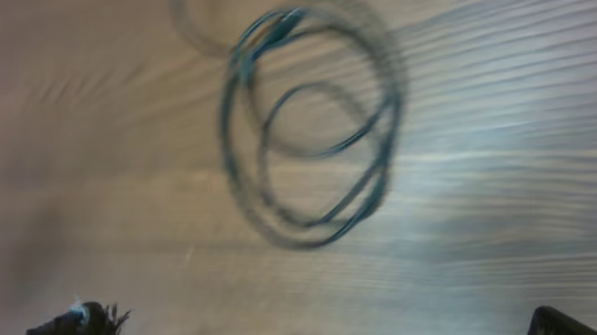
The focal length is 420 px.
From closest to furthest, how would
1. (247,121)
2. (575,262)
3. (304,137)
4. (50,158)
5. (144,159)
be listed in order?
(575,262), (304,137), (247,121), (144,159), (50,158)

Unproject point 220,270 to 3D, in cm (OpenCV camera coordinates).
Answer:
(-7.9, 10.5, 43.0)

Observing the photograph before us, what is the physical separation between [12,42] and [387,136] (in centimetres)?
50.7

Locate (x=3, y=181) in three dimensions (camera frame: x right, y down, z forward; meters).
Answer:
(-0.387, 0.019, 0.570)

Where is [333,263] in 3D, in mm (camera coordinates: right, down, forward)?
(32, 88, 379)

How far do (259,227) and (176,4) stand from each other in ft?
0.826

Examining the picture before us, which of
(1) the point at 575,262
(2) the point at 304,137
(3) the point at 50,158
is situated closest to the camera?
(1) the point at 575,262

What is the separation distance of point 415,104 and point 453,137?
1.68 inches

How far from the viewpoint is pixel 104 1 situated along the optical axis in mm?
493

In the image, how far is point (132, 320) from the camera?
0.480m

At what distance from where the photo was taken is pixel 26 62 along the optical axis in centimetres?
55.0

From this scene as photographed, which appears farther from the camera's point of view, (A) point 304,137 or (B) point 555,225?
(A) point 304,137

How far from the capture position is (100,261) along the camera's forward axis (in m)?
0.499

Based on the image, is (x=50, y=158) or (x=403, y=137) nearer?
(x=403, y=137)

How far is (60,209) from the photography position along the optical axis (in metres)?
0.526

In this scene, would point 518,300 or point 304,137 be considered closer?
point 518,300

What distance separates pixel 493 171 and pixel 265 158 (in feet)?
0.677

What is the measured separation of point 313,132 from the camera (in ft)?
1.267

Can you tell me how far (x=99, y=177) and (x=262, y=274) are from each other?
23.4 centimetres

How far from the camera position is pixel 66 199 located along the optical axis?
20.54 inches

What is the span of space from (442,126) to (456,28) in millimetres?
80

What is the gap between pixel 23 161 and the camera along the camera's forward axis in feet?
1.815

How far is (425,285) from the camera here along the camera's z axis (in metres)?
0.345
